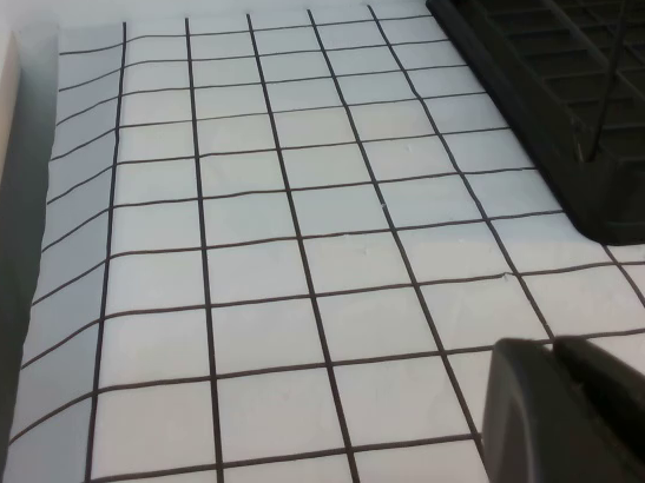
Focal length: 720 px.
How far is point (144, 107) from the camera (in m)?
0.46
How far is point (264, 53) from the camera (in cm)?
51.2
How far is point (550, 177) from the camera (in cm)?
39.3
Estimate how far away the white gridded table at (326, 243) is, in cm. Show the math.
Actual size ≈ 28.0 cm
Endpoints: (44, 243), (594, 243)
Size in the image = 594 − 44 = 550 px
Distance = focal length × actual size ÷ size in the image = 720 × 28.0 ÷ 550 = 36.7 cm
